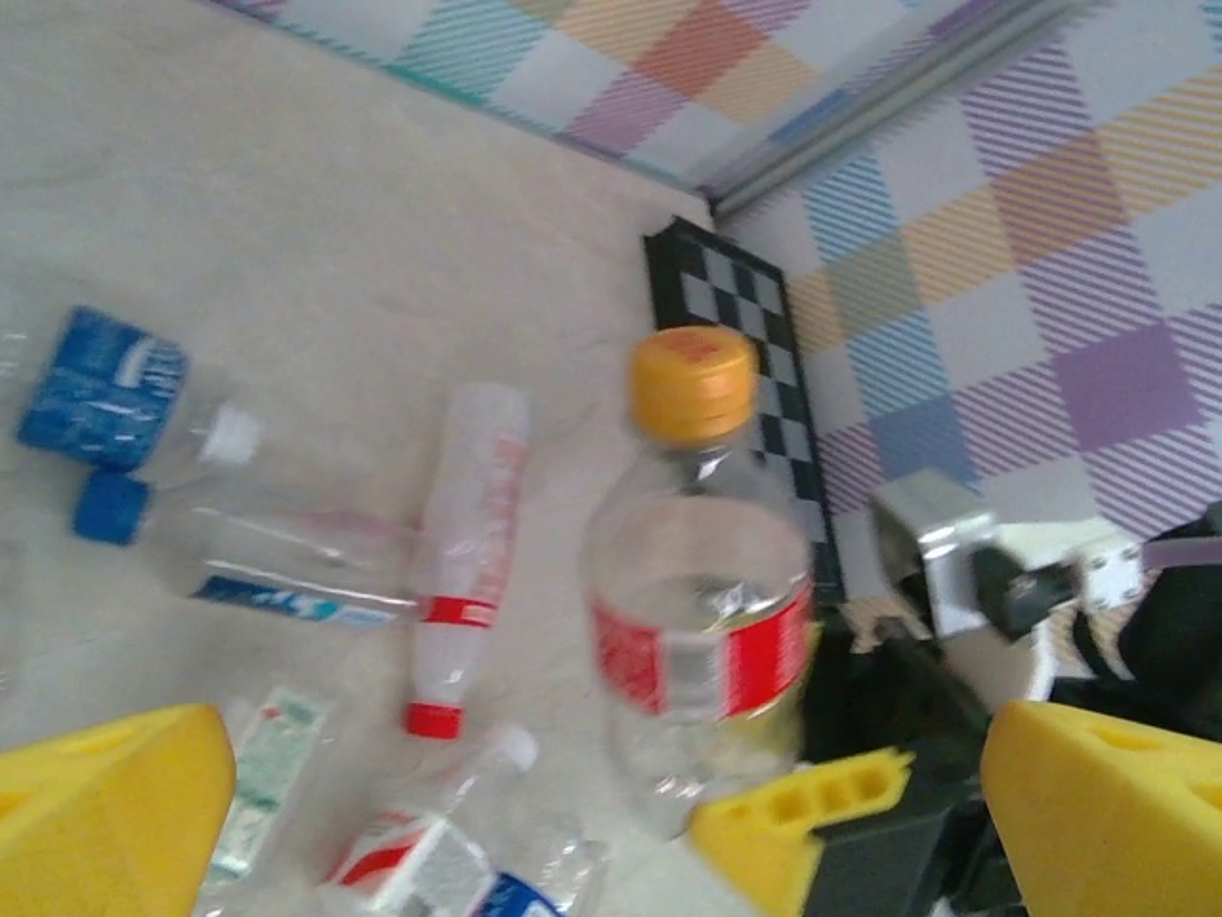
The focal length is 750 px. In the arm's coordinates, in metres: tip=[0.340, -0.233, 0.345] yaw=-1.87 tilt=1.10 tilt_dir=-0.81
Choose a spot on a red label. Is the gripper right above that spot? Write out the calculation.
Red label: pixel (684, 677)
Going straight down, the gripper lands at: (54, 794)
Gap right in the image ≈ 0.081 m
Gap up in the image ≈ 0.024 m
Image right, in the arm's axes = (cos(yaw), sin(yaw)) = (cos(-1.87), sin(-1.87)) = (-0.295, -0.956)
Image up, in the arm's axes = (-sin(yaw), cos(yaw)) = (0.956, -0.295)
Move = gap right × image right + gap up × image up = 0.081 × (-0.295, -0.956) + 0.024 × (0.956, -0.295) = (-0.001, -0.085) m
New position = tip + move = (0.340, -0.233) + (-0.001, -0.085) = (0.339, -0.318) m
Distance to move = √((-0.001)² + (-0.085)²) = 0.085 m
Lined up (within 0.02 m)? 0.085 ≥ 0.02, so no
